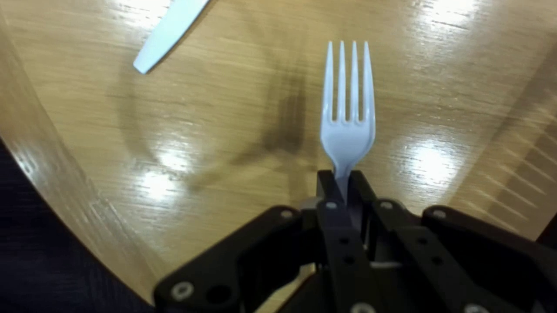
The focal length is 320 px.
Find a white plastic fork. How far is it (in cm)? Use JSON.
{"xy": [348, 134], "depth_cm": 16.2}
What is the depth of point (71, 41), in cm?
16.5
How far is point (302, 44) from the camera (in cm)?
17.3
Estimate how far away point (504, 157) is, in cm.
20.2
